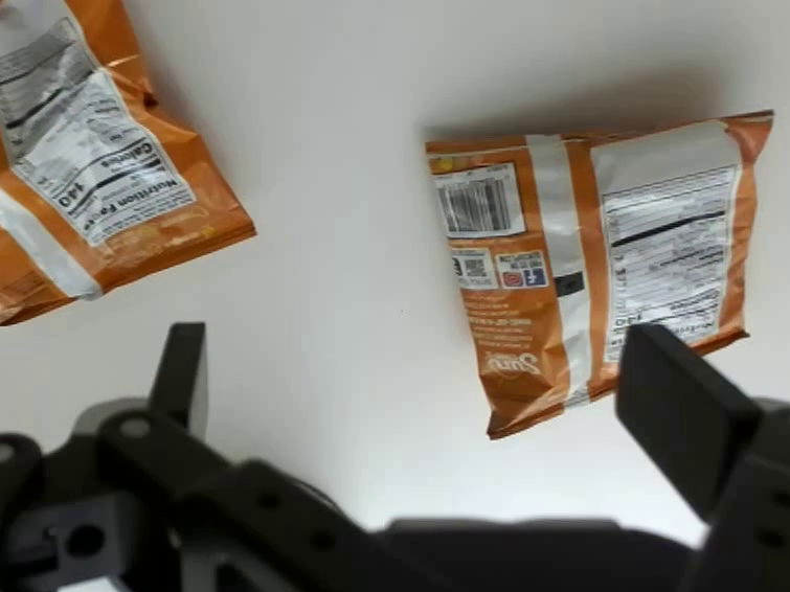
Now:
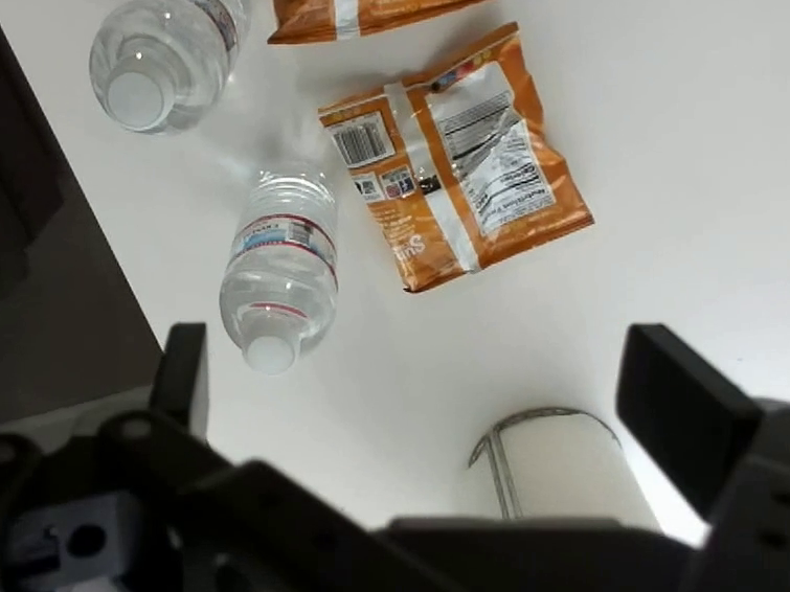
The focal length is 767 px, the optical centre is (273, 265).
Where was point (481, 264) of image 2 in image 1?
[102, 286]
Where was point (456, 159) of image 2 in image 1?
[12, 128]
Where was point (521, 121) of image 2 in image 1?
[101, 72]
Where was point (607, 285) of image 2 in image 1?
[302, 316]
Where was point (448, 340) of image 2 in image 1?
[93, 381]
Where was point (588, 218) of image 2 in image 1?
[248, 226]
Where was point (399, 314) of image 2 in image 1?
[15, 344]
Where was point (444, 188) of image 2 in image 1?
out of view
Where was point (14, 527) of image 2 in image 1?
on the gripper
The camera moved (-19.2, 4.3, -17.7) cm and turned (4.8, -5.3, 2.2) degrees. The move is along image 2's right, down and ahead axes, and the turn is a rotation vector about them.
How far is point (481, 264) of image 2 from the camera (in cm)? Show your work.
Same point in image 1: (102, 286)
Lens distortion: small
Without the rotation = (102, 286) rotated by (-4.8, 5.3, -2.2) degrees = (177, 355)
Disparity in x = 177 − 481 = -304 px
Pixels from centre = 177 − 273 = -96 px
Depth = (focal length × move right − pixels from centre × move ahead) / disparity = (767 × (-19.2) − (-96) × (-17.7)) / (-304) = (-14726.4 − 1699.2) / (-304) = -16425.6 / (-304) = 54.0 cm
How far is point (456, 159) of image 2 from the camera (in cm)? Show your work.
Same point in image 1: (12, 128)
Lens distortion: small
Without the rotation = (12, 128) rotated by (-4.8, 5.3, -2.2) degrees = (88, 205)
Disparity in x = 88 − 456 = -368 px
Pixels from centre = 88 − 273 = -185 px
Depth = (focal length × move right − pixels from centre × move ahead) / disparity = (767 × (-19.2) − (-185) × (-17.7)) / (-368) = (-14726.4 − 3274.5) / (-368) = -18000.9 / (-368) = 48.9 cm
